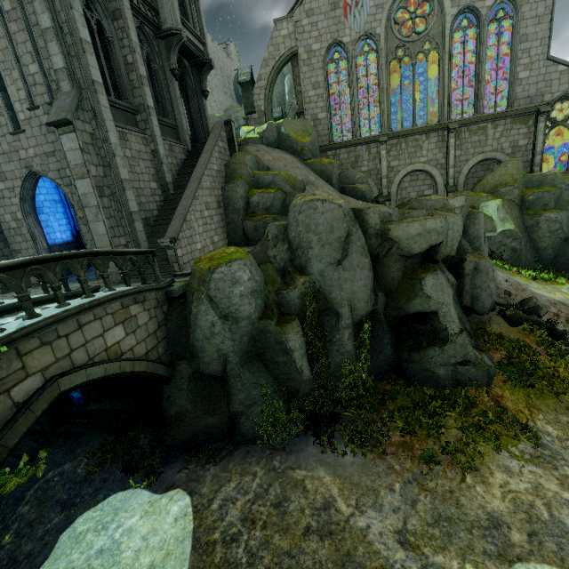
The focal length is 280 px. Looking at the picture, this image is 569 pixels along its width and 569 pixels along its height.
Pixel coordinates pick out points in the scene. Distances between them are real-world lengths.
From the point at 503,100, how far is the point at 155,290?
1200 inches

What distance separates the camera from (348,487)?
8.58 meters

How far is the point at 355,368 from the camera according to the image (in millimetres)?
11664

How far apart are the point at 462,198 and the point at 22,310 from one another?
1727cm

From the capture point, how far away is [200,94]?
19.5 meters

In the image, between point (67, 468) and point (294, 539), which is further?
point (67, 468)

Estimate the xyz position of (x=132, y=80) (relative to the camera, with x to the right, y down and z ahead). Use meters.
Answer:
(-7.05, -9.43, 13.15)

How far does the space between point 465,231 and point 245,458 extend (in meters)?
13.7

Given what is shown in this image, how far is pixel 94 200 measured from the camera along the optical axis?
1080 centimetres

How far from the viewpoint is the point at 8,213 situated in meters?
13.0

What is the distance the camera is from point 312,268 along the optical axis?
431 inches

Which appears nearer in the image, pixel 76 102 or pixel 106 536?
pixel 106 536

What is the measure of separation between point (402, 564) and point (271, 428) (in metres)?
5.13

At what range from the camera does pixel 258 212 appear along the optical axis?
52.0ft

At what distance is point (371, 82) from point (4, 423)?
6389cm

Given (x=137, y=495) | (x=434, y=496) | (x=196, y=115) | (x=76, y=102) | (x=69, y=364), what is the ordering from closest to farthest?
(x=69, y=364)
(x=434, y=496)
(x=137, y=495)
(x=76, y=102)
(x=196, y=115)

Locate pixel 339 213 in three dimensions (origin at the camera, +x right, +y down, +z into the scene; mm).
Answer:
(2046, -2645, 10648)

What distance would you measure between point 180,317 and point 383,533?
8.33 meters

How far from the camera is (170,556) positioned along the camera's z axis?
725 centimetres

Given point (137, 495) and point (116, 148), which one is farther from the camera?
point (116, 148)

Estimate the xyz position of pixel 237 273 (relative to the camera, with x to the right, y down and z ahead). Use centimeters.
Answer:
(-155, -37, 942)

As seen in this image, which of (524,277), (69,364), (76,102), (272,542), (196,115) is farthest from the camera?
(196,115)

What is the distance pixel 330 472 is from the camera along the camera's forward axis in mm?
9094
